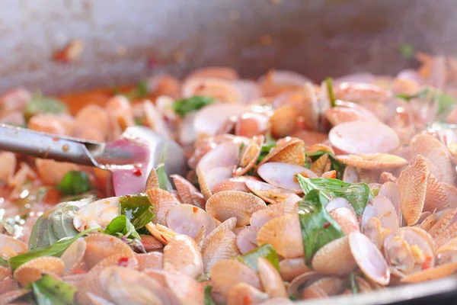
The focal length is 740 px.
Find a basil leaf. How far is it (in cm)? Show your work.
Pixel: (47, 250)
Edge pixels: (10, 264), (100, 229)
Apparent size = √((100 − 10)² + (264 − 229)²) = 97 px
Real size ≈ 5.3 cm
Distance from the camera = focal length × real size ÷ apparent size = 740 × 5.3 ÷ 97 = 40.4 cm
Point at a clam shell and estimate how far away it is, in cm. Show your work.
Pixel: (372, 161)
Edge pixels: (337, 159), (407, 162)
Apparent size = √((407 − 337)² + (162 − 159)²) = 70 px
Real size ≈ 4.4 cm
Distance from the camera = focal length × real size ÷ apparent size = 740 × 4.4 ÷ 70 = 46.5 cm
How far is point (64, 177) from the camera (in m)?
0.571
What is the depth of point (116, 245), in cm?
39.7
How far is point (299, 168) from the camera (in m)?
0.469
